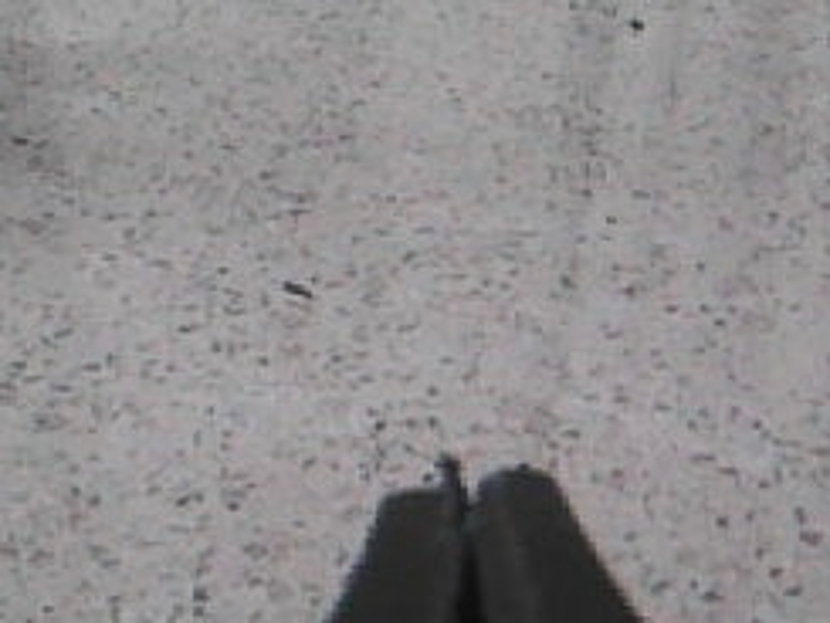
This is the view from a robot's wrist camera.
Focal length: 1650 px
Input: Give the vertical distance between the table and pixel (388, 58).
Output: about 0 millimeters
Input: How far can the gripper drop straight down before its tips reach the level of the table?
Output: about 69 millimeters
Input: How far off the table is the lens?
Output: about 154 millimeters
